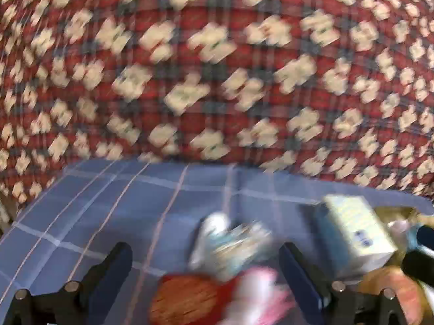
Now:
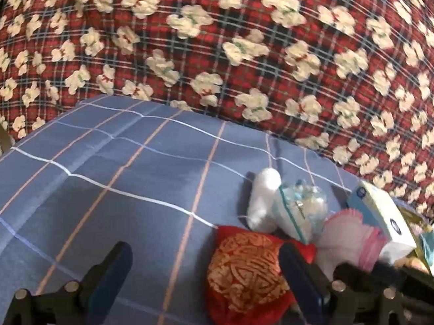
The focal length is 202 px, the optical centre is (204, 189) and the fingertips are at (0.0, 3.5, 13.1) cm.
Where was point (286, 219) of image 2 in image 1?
[210, 267]
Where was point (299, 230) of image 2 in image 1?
[220, 277]
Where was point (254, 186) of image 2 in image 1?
[199, 233]
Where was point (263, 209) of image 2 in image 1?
[199, 256]
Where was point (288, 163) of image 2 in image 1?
[247, 197]
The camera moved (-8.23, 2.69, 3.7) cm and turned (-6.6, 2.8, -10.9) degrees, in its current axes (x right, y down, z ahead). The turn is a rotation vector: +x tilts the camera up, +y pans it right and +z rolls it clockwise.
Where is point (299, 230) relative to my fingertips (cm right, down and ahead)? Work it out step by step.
Match in image 1: (220, 277)
Lens distortion: too large to triangulate
Estimated depth ≈ 14.4 cm
Right of the camera ≈ 7.5 cm
Down from the camera ≈ 3.2 cm
Offset = (right, down, depth) - fingertips = (7.5, 3.2, 14.4) - (0.0, 3.5, 13.1) = (7.5, -0.3, 1.3) cm
Between the fingers? no
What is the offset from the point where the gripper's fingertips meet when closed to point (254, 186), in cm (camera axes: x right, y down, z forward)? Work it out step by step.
Match in image 1: (199, 233)
Lens distortion: small
With the camera's turn undone = (199, 233) rotated by (6.6, -2.8, 10.9) degrees = (183, 207)
Disparity in x = 183 - 254 = -71 px
Pixels from centre = 183 - 204 = -21 px
Depth = (focal length × move right - pixels from centre × move ahead) / disparity = (202 × (-8.23) - (-21) × 3.7) / (-71) = (-1662.46 - (-77.7)) / (-71) = -1584.76 / (-71) = 22.3 cm
Right of the camera ≈ 5.7 cm
Down from the camera ≈ -0.4 cm
Offset = (right, down, depth) - fingertips = (5.7, -0.4, 22.3) - (0.0, 3.5, 13.1) = (5.7, -3.9, 9.2) cm
Between the fingers? no
